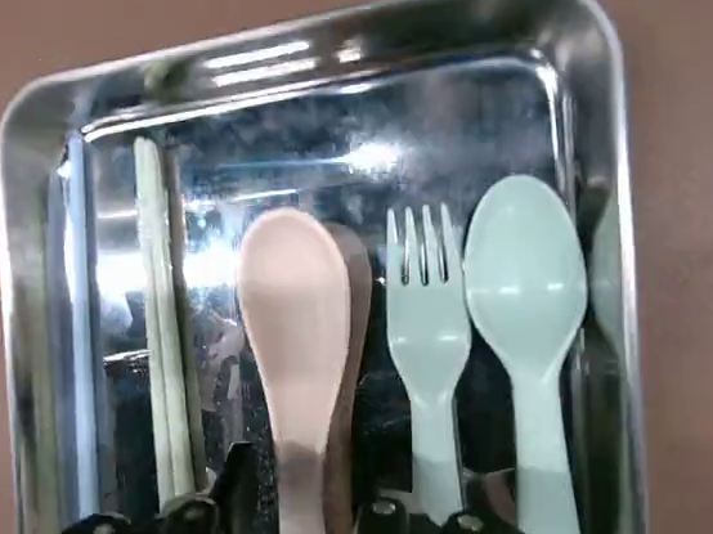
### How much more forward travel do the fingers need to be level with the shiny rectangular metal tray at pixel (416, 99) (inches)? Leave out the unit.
0.5

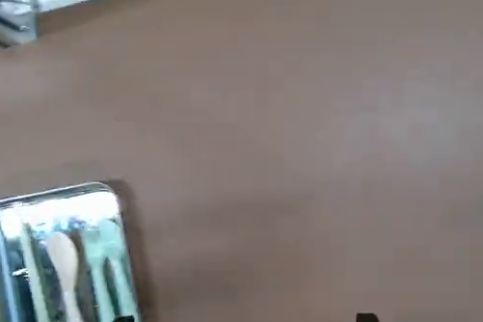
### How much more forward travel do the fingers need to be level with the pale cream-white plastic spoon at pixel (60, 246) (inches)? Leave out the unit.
13.4

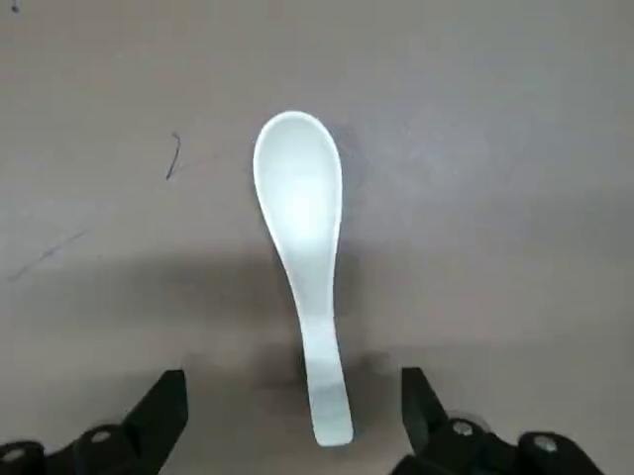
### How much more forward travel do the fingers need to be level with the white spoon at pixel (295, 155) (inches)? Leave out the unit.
0.4

